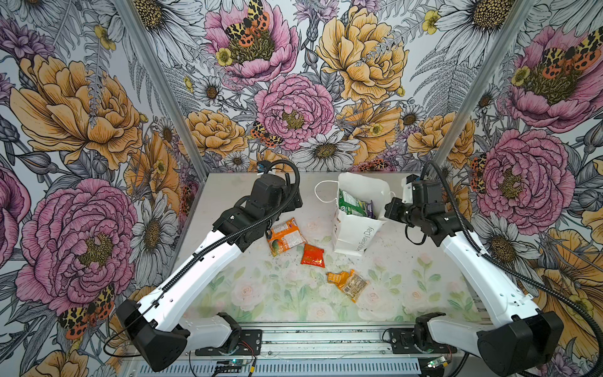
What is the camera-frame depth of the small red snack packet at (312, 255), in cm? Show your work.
Opposite edges: (301, 253), (324, 257)
Actual span ≈ 9.2 cm
Span in the image = √((324 − 301)² + (257 − 253)²) = 23 px
Focal length ≈ 240 px
Depth = focal length × actual span ÷ span in the image = 240 × 9.2 ÷ 23 = 96.0 cm
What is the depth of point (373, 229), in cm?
77.9
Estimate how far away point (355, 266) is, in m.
0.922
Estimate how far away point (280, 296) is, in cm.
84.4
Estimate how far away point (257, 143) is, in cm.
112.1
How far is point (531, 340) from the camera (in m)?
0.383
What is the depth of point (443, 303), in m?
0.842
